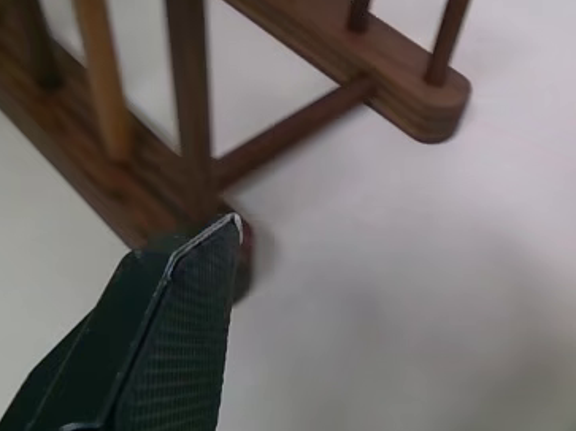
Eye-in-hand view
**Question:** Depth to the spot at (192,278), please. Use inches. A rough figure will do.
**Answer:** 3

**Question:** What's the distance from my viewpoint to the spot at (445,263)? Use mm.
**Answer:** 183

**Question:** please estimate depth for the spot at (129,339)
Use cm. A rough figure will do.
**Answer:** 7

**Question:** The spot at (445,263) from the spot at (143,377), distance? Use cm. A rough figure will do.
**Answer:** 13

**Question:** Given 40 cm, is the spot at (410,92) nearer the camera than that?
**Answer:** yes

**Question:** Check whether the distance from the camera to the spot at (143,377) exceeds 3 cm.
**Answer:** yes

